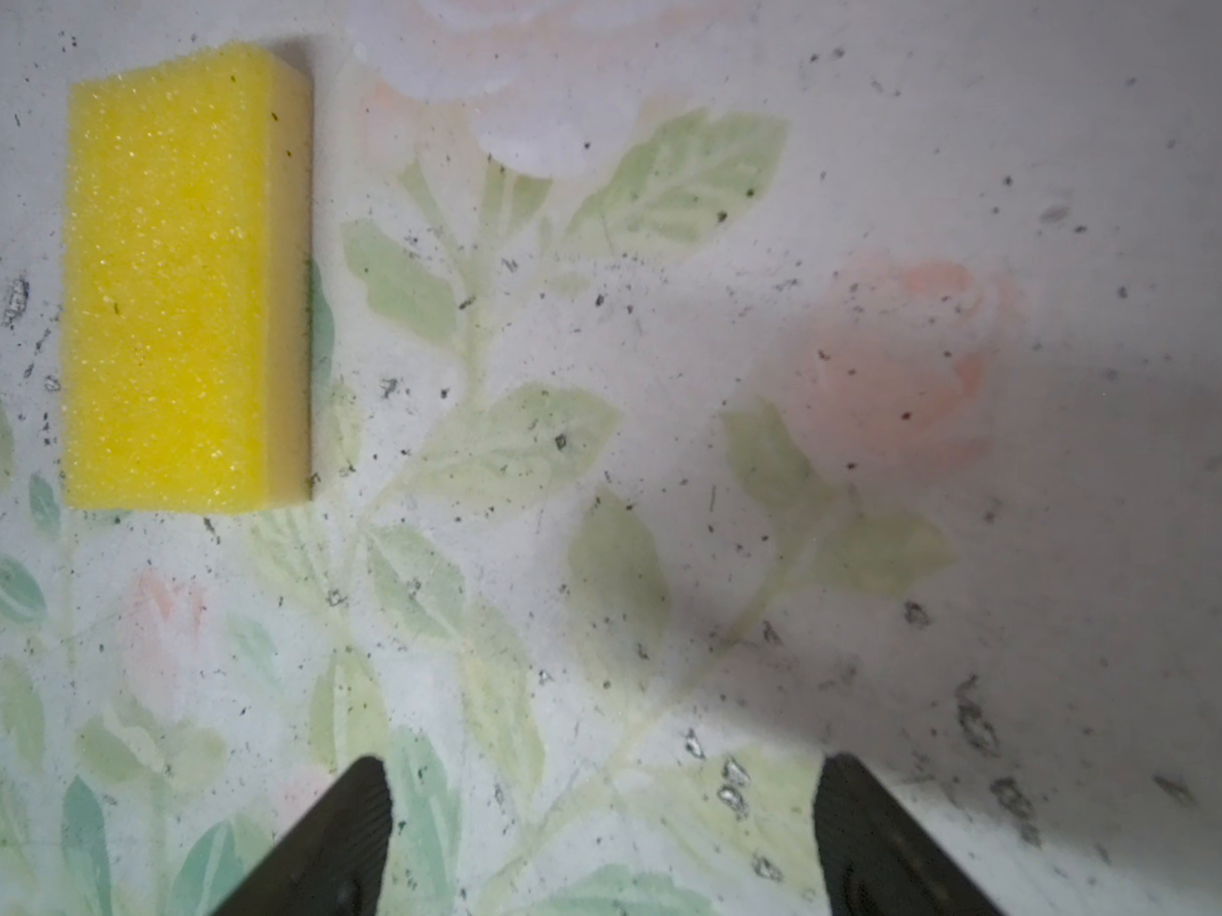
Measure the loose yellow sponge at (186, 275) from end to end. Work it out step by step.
True span ~ 11.4 cm
Endpoints: (185, 512), (188, 56)
Span in the image = sqrt((188 - 185)**2 + (512 - 56)**2) = 456 px
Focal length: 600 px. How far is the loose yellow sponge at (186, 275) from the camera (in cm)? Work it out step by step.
Distance = focal length * true span / span in the image = 600 * 11.4 / 456 = 15.0 cm
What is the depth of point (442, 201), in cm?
16.0
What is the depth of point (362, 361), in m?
0.167
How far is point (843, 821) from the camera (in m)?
0.082
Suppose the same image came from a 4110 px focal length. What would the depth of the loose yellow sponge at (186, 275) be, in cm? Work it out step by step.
Distance = focal length * true span / span in the image = 4110 * 11.4 / 456 = 102.8 cm
